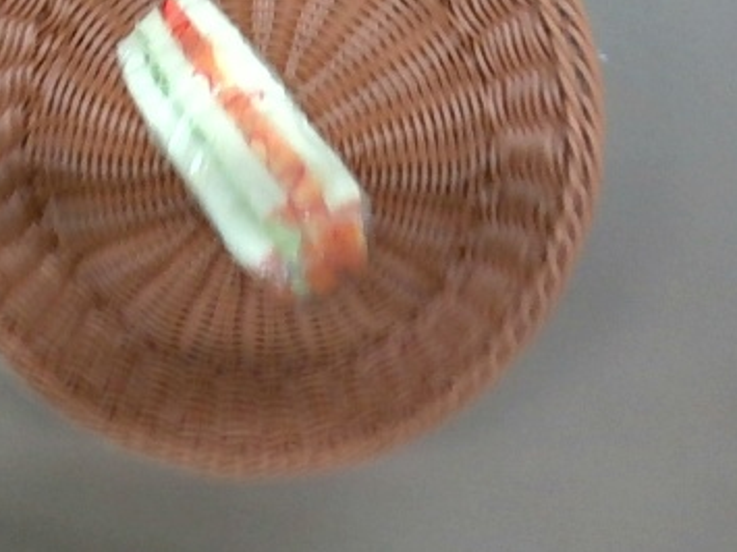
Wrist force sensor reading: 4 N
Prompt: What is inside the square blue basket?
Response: The basket is actually round and brown, and it has a wrapped item with white, red and green layers in it.

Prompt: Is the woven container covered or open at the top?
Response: It is open at the top.

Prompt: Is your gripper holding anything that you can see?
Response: No gripper is visible in this view, so I can't see it holding or touching anything.

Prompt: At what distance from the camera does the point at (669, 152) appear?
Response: 41.4 centimeters

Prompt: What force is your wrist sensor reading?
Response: My wrist force sensor reads 4 N.

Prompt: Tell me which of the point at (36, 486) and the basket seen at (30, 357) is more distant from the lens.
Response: the point at (36, 486)

